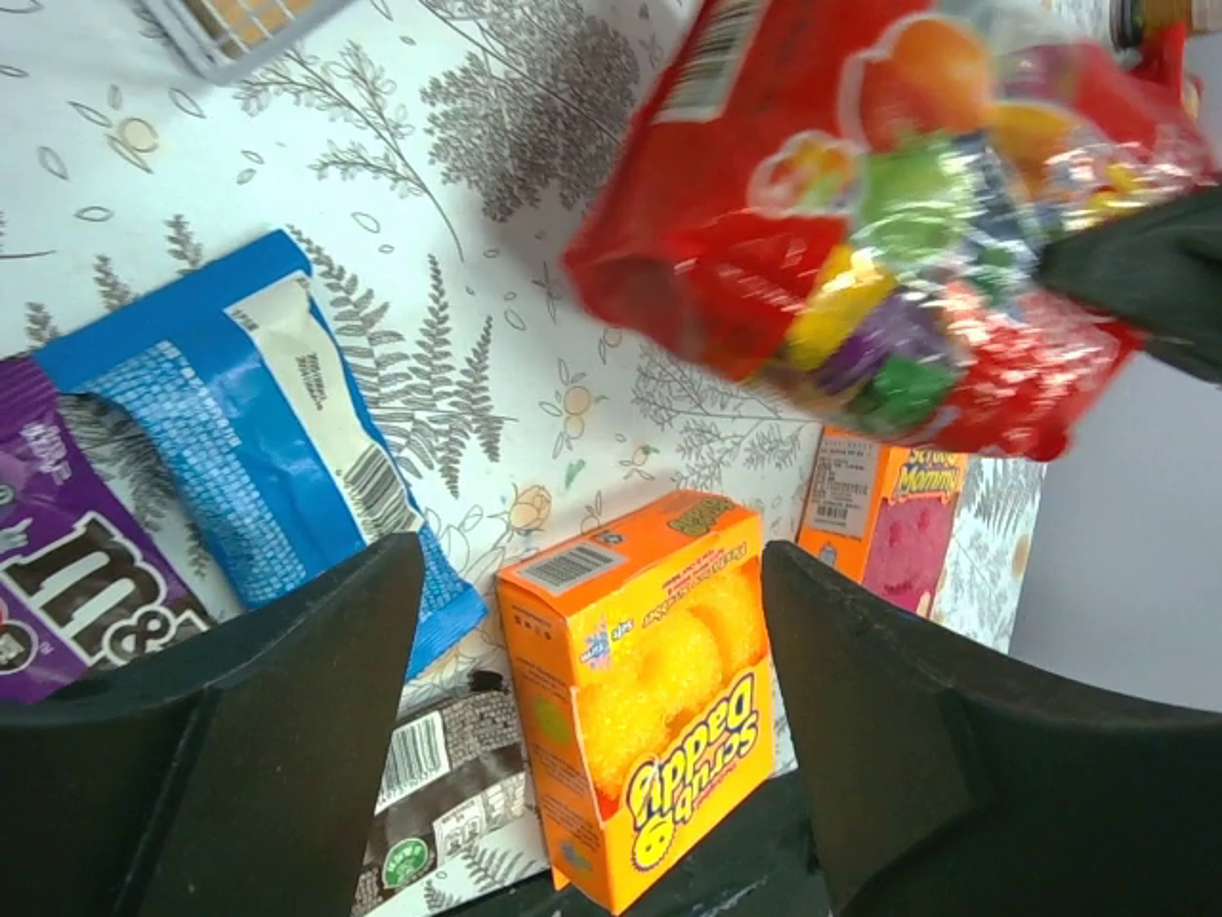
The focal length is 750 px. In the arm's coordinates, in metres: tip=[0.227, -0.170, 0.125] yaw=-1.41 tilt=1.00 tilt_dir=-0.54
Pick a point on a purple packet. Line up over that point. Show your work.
Purple packet: at (90, 597)
Going straight down, the gripper lands at: (372, 489)
Gap right in the picture ≈ -0.068 m
Gap up in the picture ≈ -0.016 m
Picture right, in the arm's axes = (cos(yaw), sin(yaw)) = (cos(-1.41), sin(-1.41)) = (0.160, -0.987)
Picture up, in the arm's axes = (-sin(yaw), cos(yaw)) = (0.987, 0.160)
Move = gap right · picture right + gap up · picture up = -0.068 · (0.160, -0.987) + (-0.016) · (0.987, 0.160) = (-0.027, 0.065) m
Goal = tip + move = (0.227, -0.170) + (-0.027, 0.065) = (0.200, -0.105) m
Distance to move = √((-0.027)² + 0.065²) = 0.070 m
Lined up already (within 0.02 m)? 0.070 ≥ 0.02, so no
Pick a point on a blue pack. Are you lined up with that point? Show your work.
Blue pack: at (226, 363)
Going straight down, the gripper lands at: (372, 489)
Gap right in the picture ≈ -0.038 m
Gap up in the picture ≈ 0.036 m
Picture right, in the arm's axes = (cos(yaw), sin(yaw)) = (cos(-1.41), sin(-1.41)) = (0.160, -0.987)
Picture up, in the arm's axes = (-sin(yaw), cos(yaw)) = (0.987, 0.160)
Move = gap right · picture right + gap up · picture up = -0.038 · (0.160, -0.987) + 0.036 · (0.987, 0.160) = (0.029, 0.043) m
Goal = tip + move = (0.227, -0.170) + (0.029, 0.043) = (0.256, -0.127) m
Distance to move = √(0.029² + 0.043²) = 0.052 m
Lined up (within 0.02 m)? 0.052 ≥ 0.02, so no
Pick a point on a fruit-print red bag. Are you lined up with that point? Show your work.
Fruit-print red bag: at (846, 180)
Going straight down, the gripper lands at: (372, 489)
Gap right in the picture ≈ 0.088 m
Gap up in the picture ≈ 0.083 m
Picture right, in the arm's axes = (cos(yaw), sin(yaw)) = (cos(-1.41), sin(-1.41)) = (0.160, -0.987)
Picture up, in the arm's axes = (-sin(yaw), cos(yaw)) = (0.987, 0.160)
Move = gap right · picture right + gap up · picture up = 0.088 · (0.160, -0.987) + 0.083 · (0.987, 0.160) = (0.096, -0.074) m
Goal = tip + move = (0.227, -0.170) + (0.096, -0.074) = (0.323, -0.244) m
Distance to move = √(0.096² + (-0.074)²) = 0.121 m
Lined up (within 0.02 m)? 0.121 ≥ 0.02, so no
